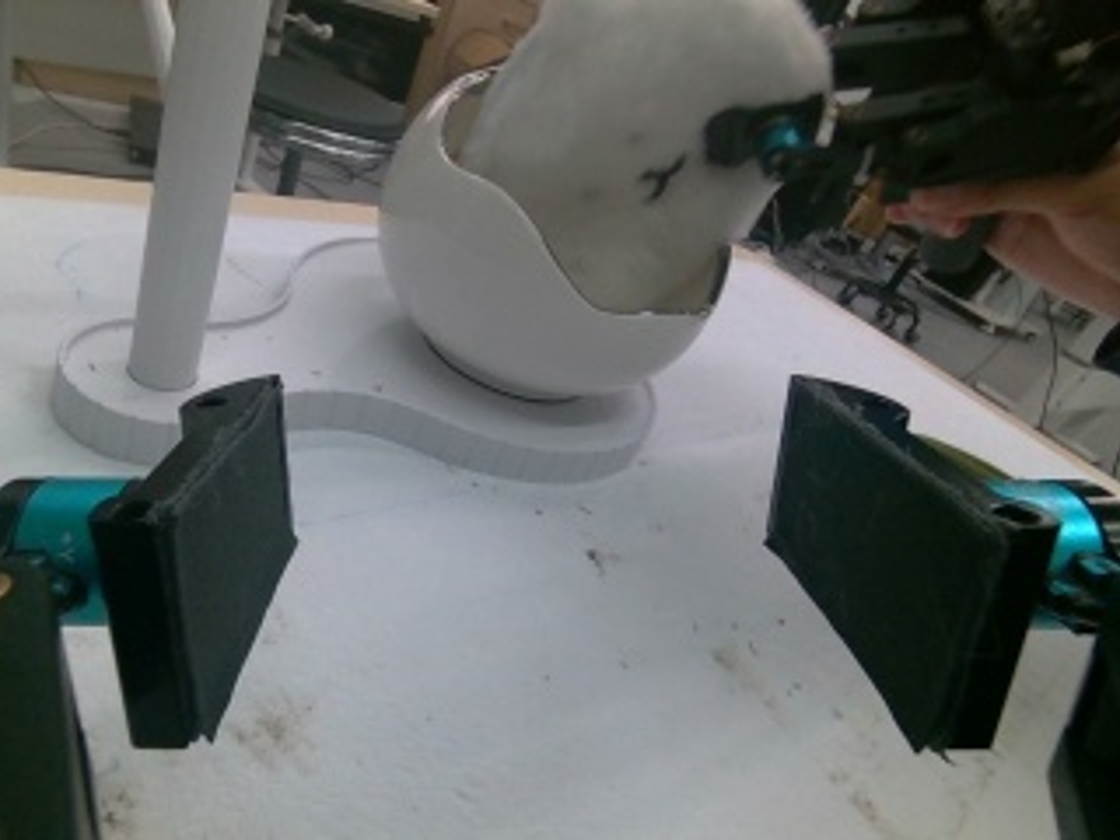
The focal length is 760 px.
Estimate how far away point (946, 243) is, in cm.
30.8
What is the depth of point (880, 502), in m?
0.085
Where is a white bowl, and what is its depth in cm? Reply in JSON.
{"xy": [509, 323], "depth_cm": 25.6}
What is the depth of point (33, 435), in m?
0.211
